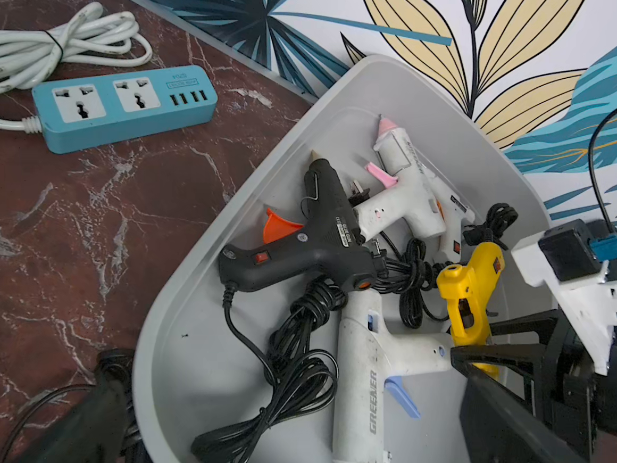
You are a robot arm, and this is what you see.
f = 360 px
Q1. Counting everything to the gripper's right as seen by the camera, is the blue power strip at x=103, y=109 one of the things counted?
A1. no

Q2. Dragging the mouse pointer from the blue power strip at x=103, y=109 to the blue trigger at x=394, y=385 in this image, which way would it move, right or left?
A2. right

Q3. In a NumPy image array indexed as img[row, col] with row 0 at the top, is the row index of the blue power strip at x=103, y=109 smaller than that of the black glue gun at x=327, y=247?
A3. yes

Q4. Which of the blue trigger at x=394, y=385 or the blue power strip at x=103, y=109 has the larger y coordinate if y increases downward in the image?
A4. the blue trigger

